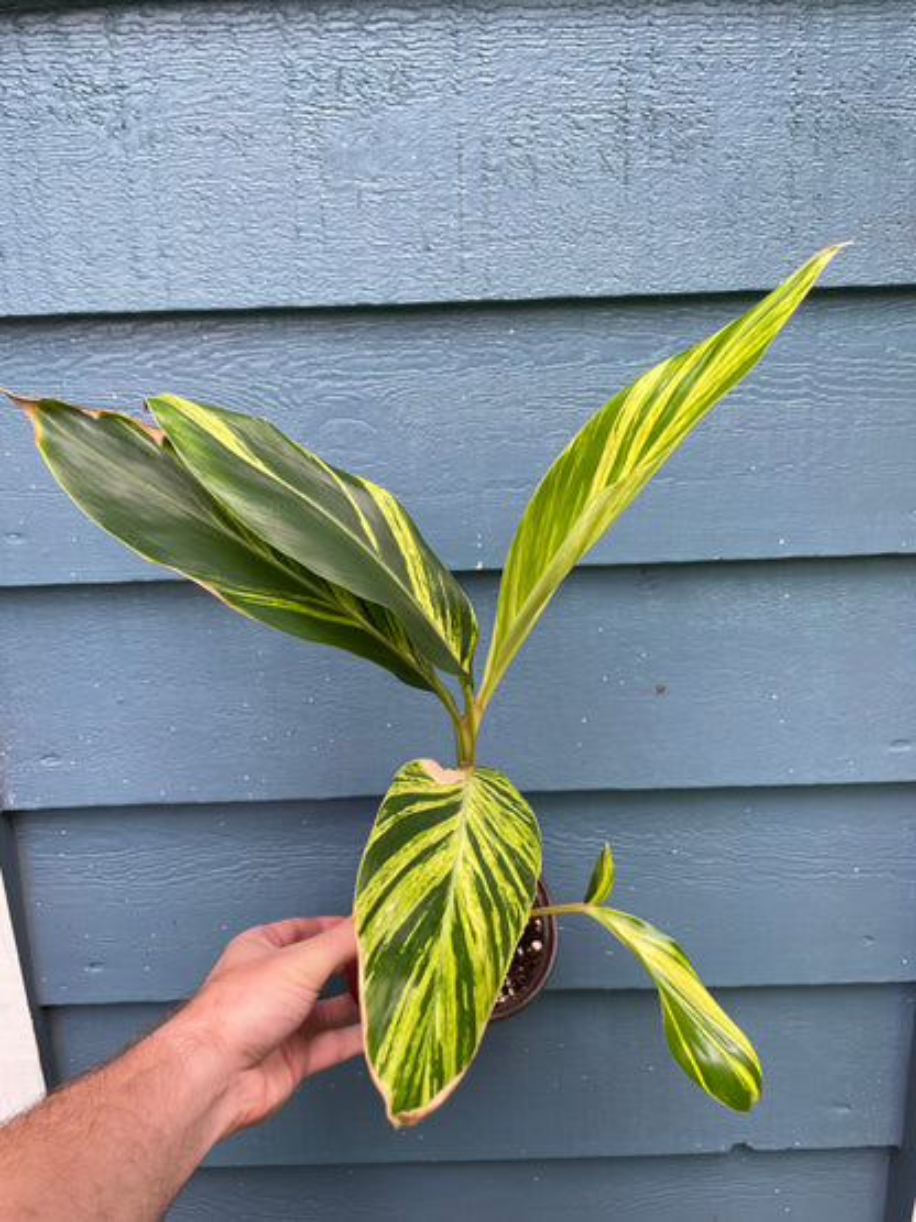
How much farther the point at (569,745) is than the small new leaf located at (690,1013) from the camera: 16 cm.
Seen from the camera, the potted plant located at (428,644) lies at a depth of 50 cm.
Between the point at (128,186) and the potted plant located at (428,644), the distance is 36 cm.
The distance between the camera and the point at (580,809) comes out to 72 cm.
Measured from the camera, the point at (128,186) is 62 cm away.
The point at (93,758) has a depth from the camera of 70 cm.
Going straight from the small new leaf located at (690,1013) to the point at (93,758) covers 43 cm.
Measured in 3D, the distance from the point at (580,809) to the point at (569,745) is 6 cm.
